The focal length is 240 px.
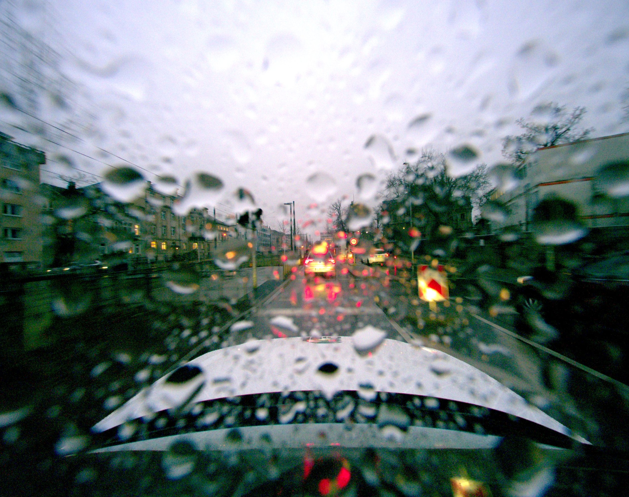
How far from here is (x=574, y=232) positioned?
1251cm

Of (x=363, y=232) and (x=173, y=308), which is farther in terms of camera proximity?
(x=363, y=232)

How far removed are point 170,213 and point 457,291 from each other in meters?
69.7

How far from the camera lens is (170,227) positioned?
196 ft

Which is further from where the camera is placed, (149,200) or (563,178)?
(149,200)

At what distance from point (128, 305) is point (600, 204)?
28.3 meters

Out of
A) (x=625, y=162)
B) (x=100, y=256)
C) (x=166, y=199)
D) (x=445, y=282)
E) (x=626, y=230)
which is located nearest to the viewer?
(x=445, y=282)

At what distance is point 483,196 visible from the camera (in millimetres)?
4785

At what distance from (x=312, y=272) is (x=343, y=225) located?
330 inches

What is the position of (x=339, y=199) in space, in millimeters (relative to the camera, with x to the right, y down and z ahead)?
(1636, -3761, 18913)

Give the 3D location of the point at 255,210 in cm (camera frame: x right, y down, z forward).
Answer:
(-237, -137, 882)

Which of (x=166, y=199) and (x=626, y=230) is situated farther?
(x=166, y=199)

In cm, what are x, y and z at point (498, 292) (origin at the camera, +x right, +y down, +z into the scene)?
(355, 88, 466)

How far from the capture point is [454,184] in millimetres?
5037

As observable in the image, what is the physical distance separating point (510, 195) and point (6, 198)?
57.1 m

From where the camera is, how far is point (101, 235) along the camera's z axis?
40.5 m

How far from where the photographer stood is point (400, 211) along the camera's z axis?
5.36 metres

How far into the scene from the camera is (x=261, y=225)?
29.5 feet

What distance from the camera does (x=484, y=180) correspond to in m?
4.82

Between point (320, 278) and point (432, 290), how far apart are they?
7005mm

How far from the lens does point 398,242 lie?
5469 mm

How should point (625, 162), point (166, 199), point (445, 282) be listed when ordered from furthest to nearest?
point (166, 199) → point (625, 162) → point (445, 282)

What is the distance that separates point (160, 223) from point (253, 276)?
193 ft
